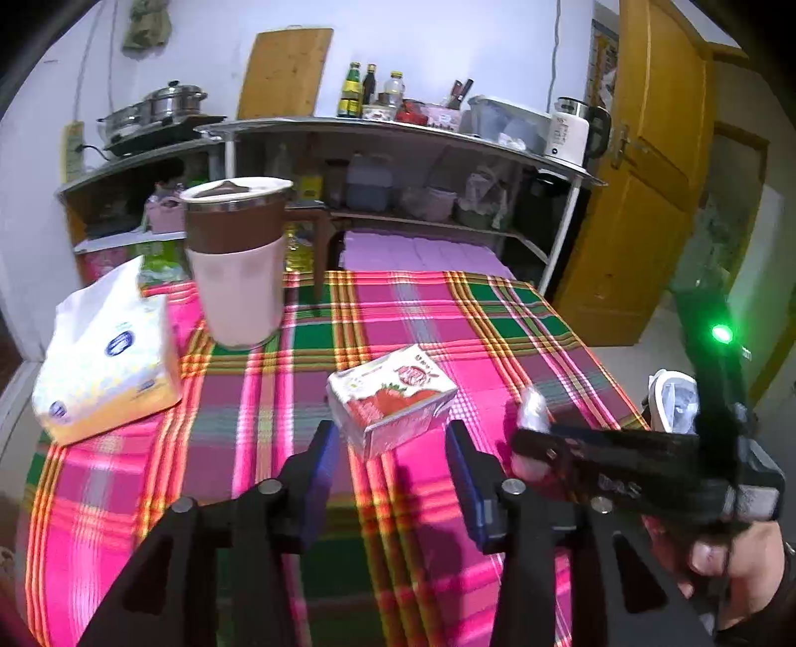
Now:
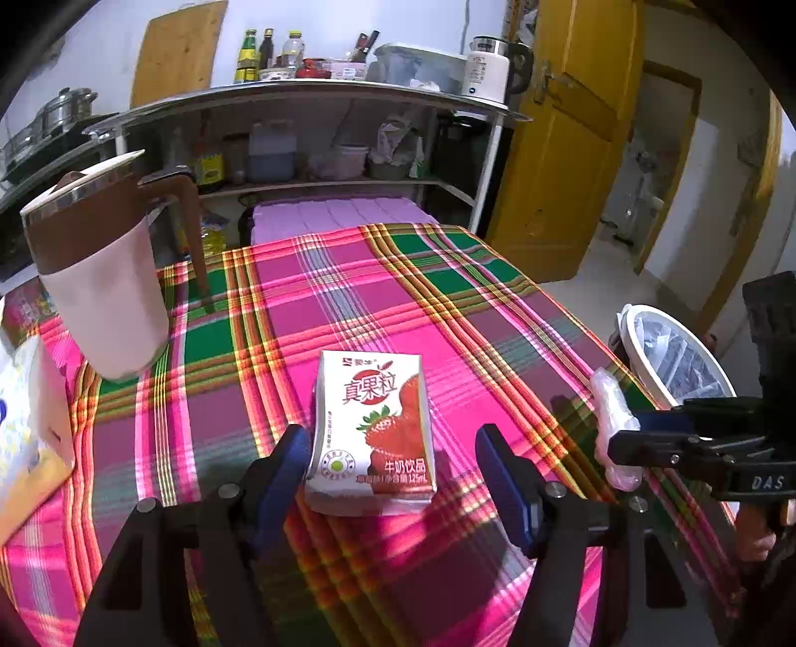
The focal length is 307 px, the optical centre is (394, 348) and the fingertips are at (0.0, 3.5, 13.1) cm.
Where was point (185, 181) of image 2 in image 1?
[322, 214]
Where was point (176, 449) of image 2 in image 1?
[279, 405]
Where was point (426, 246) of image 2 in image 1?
[495, 296]
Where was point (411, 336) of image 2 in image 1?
[471, 364]
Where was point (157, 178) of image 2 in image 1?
[300, 206]
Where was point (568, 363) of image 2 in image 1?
[592, 407]
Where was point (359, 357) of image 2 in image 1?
[430, 371]
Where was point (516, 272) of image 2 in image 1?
[566, 329]
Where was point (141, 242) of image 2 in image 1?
[279, 251]
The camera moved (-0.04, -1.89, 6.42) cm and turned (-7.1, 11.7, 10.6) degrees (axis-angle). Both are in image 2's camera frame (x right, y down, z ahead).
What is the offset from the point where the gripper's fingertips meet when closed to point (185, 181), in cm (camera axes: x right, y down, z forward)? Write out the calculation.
In image 1: (322, 214)
Lens distortion: too large to triangulate
Depth by eye ≈ 12.5 cm
Right of the camera ≈ -12.0 cm
Down from the camera ≈ -9.5 cm
From the fingertips = (right, down, depth) - fingertips = (-12.0, -9.5, 12.5) - (0.0, 3.5, 13.1) = (-12.0, -13.0, -0.6) cm
If I closed now, would that point be between the fingertips? no
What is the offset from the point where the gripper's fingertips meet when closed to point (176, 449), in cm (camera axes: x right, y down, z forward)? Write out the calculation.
In image 1: (279, 405)
Lens distortion: too large to triangulate
Depth by eye ≈ 12.7 cm
Right of the camera ≈ -11.7 cm
Down from the camera ≈ 5.4 cm
From the fingertips = (right, down, depth) - fingertips = (-11.7, 5.4, 12.7) - (0.0, 3.5, 13.1) = (-11.7, 1.9, -0.4) cm
If I closed now, would that point be between the fingertips? no
